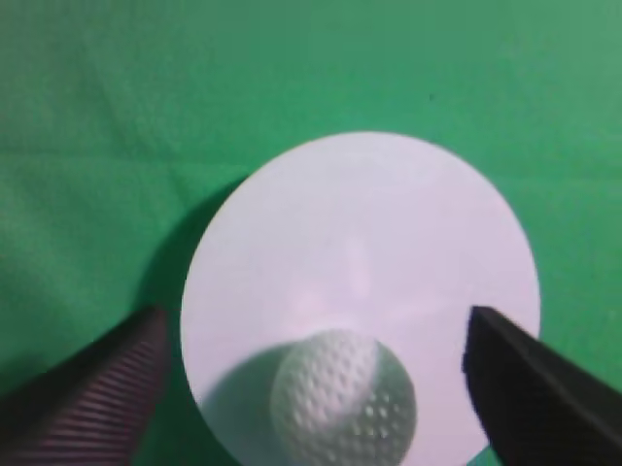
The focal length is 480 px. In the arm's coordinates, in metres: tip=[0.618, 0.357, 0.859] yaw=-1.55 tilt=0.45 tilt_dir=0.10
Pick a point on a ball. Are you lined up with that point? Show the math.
Ball: pixel (343, 400)
Going straight down, the gripper lands at: (323, 318)
Gap right in the picture: about 0.006 m
Gap up in the picture: about -0.015 m
Picture right, in the arm's axes = (cos(yaw), sin(yaw)) = (cos(-1.55), sin(-1.55)) = (0.021, -1.000)
Picture up, in the arm's axes = (-sin(yaw), cos(yaw)) = (1.000, 0.021)
Move = gap right * picture right + gap up * picture up = 0.006 * (0.021, -1.000) + (-0.015) * (1.000, 0.021) = (-0.015, -0.006) m
New position = tip + move = (0.618, 0.357) + (-0.015, -0.006) = (0.603, 0.351) m
Length of the move = sqrt((-0.015)^2 + (-0.006)^2) = 0.016 m
Lined up (within 0.02 m)? 0.016 < 0.02, so yes
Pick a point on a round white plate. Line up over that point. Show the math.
Round white plate: pixel (369, 244)
Going straight down, the gripper lands at: (323, 318)
Gap right in the picture: about 0.017 m
Gap up in the picture: about 0.027 m
Picture right, in the arm's axes = (cos(yaw), sin(yaw)) = (cos(-1.55), sin(-1.55)) = (0.021, -1.000)
Picture up, in the arm's axes = (-sin(yaw), cos(yaw)) = (1.000, 0.021)
Move = gap right * picture right + gap up * picture up = 0.017 * (0.021, -1.000) + 0.027 * (1.000, 0.021) = (0.027, -0.016) m
New position = tip + move = (0.618, 0.357) + (0.027, -0.016) = (0.645, 0.341) m
Length of the move = sqrt(0.027^2 + (-0.016)^2) = 0.031 m
Lined up to begin with (within 0.02 m)? 0.031 >= 0.02, so no
